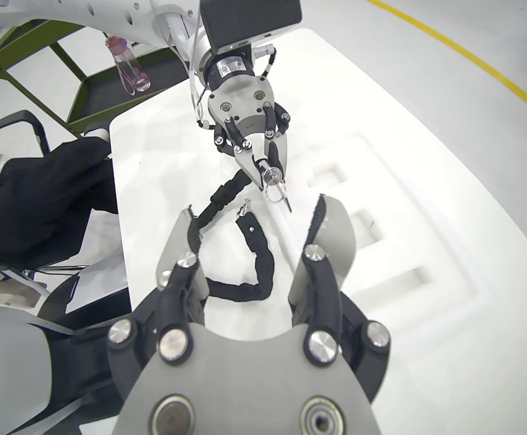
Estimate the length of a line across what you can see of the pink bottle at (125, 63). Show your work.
True size: about 8.9 cm
Opposite edges: (116, 68), (136, 59)
Size in pixels = sqrt((136 - 116)^2 + (68 - 59)^2) = 22 px
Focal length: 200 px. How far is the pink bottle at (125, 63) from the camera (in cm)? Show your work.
Distance = focal length * true size / size in pixels = 200 * 8.9 / 22 = 80.9 cm
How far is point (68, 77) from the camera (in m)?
1.800
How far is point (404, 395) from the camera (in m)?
0.217
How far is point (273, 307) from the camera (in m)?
0.284
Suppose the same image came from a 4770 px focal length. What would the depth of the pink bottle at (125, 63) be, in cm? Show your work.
Distance = focal length * true size / size in pixels = 4770 * 8.9 / 22 = 1929.7 cm
